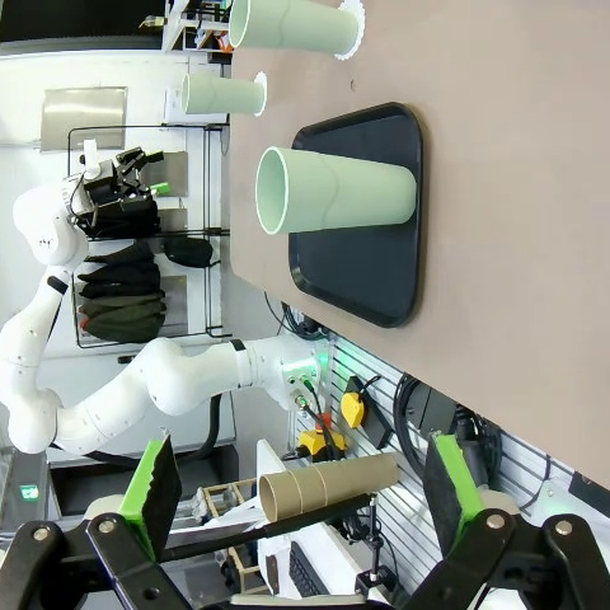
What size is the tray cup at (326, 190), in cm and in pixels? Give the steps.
Actual size ≈ 17.2 cm
Edge pixels: (256, 190), (416, 190)
Apparent size = 416 − 256 = 160 px
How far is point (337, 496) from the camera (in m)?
0.744
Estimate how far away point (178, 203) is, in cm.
415.2
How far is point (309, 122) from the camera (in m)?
0.688
